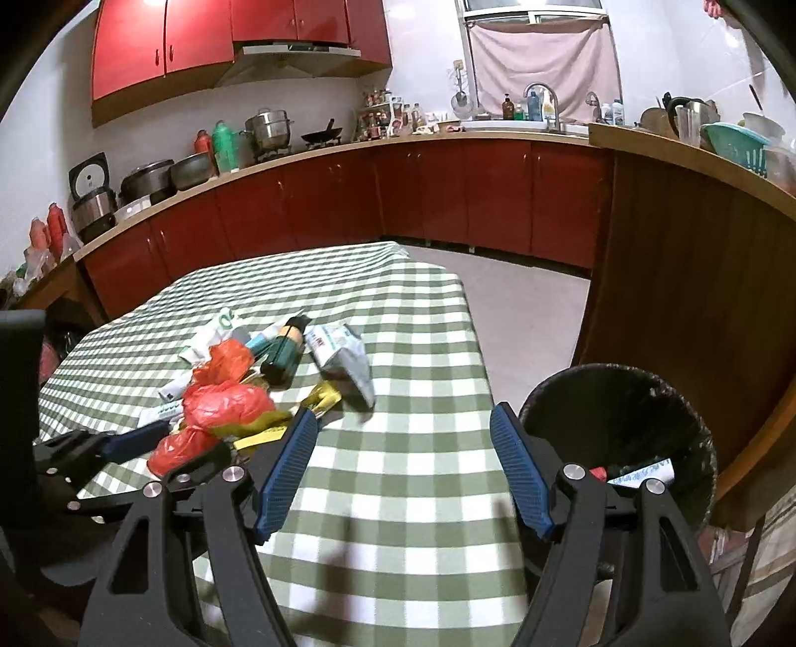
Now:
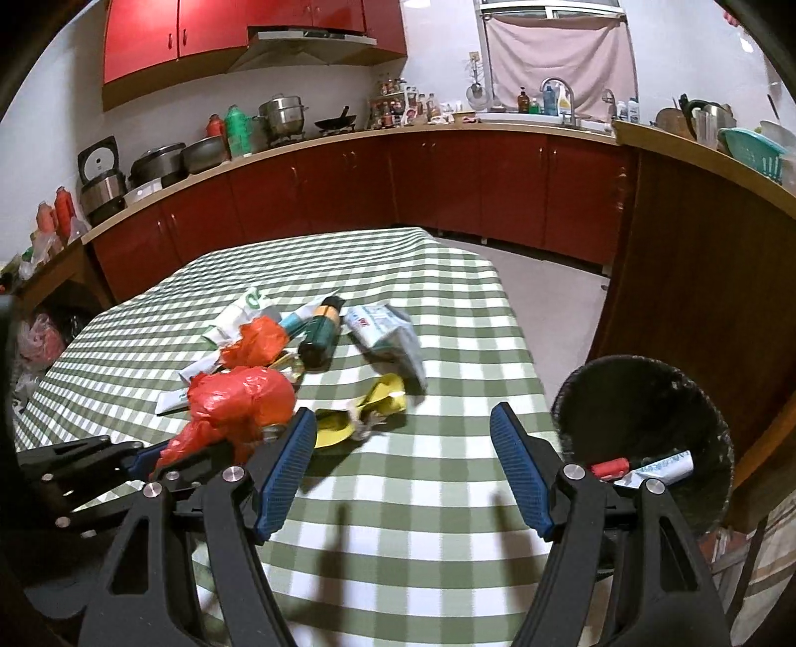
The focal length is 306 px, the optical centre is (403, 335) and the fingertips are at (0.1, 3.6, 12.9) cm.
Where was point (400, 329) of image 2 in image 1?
[342, 350]
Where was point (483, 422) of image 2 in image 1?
[428, 439]
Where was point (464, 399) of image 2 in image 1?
[411, 416]
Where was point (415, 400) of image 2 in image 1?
[362, 418]
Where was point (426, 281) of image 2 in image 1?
[389, 298]
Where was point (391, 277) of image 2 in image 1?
[356, 295]
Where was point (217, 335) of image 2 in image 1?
[192, 355]
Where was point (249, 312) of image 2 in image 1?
[222, 332]
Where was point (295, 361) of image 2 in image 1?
[261, 379]
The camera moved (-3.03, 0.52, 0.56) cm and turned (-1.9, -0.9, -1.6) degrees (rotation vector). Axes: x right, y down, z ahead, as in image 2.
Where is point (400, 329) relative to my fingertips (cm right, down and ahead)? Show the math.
Match in image 1: (342, 350)
Lens distortion: small
Without the rotation = (342, 350) rotated by (1.9, 0.9, 1.6) degrees = (347, 338)
Parallax in x = 347 - 400 = -53 px
Pixels from centre = 347 - 403 = -56 px
Depth = (focal length · move right - pixels from centre · move ahead) / parallax = (306 · (-3.03) - (-56) · 0.56) / (-53) = (-927.18 - (-31.36)) / (-53) = -895.82 / (-53) = 16.9 cm
Right of the camera = (x - centre x) · depth / focal length = (400 - 403) · 16.9 / 306 = -0.2 cm
Down from the camera = (y - centre y) · depth / focal length = (329 - 335) · 16.9 / 306 = -0.3 cm
Offset = (right, down, depth) - fingertips = (-0.2, -0.3, 16.9) - (0.1, 3.6, 12.9) = (-0.3, -3.9, 4.0) cm
Is that point where the fingertips would close? no
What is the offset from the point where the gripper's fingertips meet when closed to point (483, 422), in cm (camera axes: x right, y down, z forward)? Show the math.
Match in image 1: (428, 439)
Lens distortion: too large to triangulate
Depth ≈ 16.4 cm
Right of the camera ≈ 4.6 cm
Down from the camera ≈ 4.9 cm
Offset = (right, down, depth) - fingertips = (4.6, 4.9, 16.4) - (0.1, 3.6, 12.9) = (4.5, 1.3, 3.5) cm
Is that point where the fingertips would close? no
